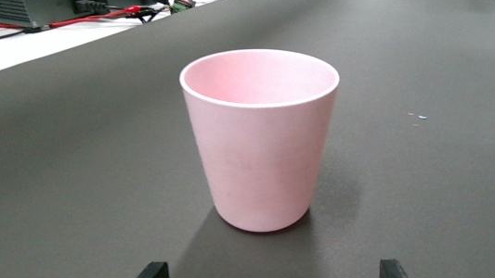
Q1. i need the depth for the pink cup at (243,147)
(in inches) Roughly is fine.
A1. roughly 6 inches

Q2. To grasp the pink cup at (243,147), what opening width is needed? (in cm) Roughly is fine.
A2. roughly 6 centimetres

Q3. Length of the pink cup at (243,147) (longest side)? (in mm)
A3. roughly 101 millimetres

